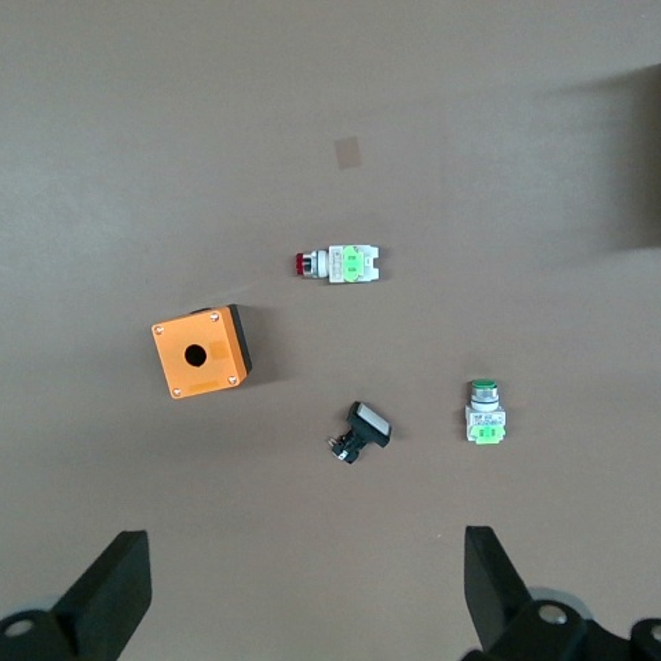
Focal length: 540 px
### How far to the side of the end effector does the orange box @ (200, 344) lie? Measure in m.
Roughly 0.129 meters left.

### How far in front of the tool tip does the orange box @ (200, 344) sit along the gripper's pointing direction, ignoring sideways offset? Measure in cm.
35.3 centimeters ahead.

